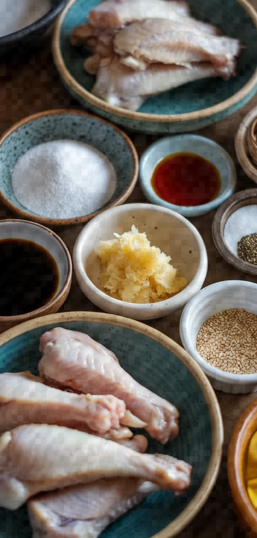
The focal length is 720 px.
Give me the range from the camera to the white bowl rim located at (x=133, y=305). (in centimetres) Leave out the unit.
46.1

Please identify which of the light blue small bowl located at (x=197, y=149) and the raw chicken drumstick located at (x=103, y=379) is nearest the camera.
raw chicken drumstick

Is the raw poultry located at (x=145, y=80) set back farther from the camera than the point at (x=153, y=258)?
Yes

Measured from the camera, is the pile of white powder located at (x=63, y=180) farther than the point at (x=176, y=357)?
Yes

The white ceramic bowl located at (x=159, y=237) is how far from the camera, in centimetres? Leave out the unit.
51.9

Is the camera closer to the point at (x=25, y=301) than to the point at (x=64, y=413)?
No

